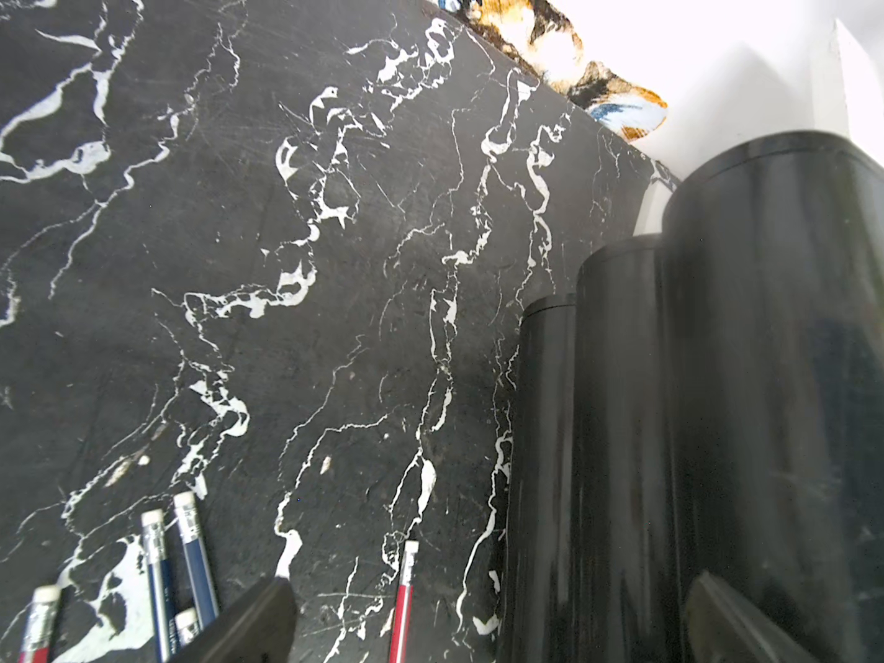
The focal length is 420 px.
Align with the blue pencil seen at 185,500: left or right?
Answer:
left
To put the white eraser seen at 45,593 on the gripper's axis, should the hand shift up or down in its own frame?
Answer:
down
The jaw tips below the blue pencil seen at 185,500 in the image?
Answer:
yes
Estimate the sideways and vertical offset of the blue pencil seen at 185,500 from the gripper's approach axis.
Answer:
left by 5.2 in, down by 1.6 in
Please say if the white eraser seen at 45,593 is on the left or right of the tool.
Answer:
left
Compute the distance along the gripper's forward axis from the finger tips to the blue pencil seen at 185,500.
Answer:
2.9 in
